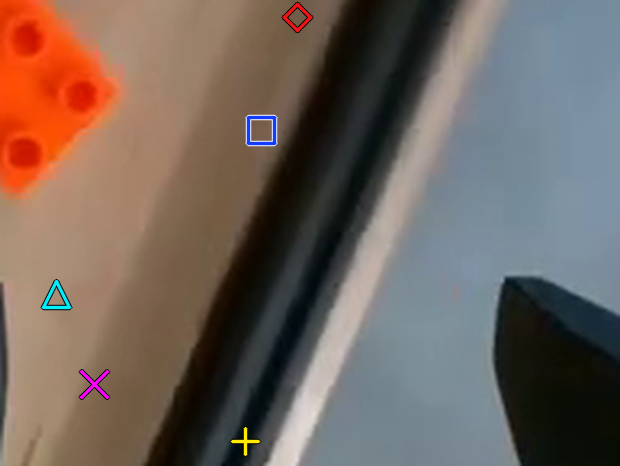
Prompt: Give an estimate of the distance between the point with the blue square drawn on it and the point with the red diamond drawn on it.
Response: 2.9 cm

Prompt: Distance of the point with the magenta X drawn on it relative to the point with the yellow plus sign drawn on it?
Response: 4.2 cm

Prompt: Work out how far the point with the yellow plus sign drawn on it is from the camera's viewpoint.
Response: 26.8 cm

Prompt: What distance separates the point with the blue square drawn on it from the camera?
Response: 25.8 cm

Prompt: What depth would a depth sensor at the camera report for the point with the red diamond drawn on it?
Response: 25.4 cm

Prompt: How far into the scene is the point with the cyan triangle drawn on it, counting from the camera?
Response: 24.1 cm

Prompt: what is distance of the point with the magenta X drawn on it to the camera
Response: 25.3 cm

